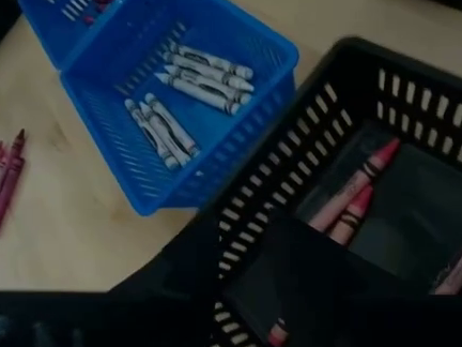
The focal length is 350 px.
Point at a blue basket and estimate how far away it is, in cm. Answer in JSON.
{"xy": [173, 10], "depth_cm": 26.5}
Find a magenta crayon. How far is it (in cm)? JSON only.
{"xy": [344, 229], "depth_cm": 17.2}
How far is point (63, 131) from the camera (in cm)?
33.1
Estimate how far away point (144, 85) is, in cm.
28.6
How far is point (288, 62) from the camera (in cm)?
15.9
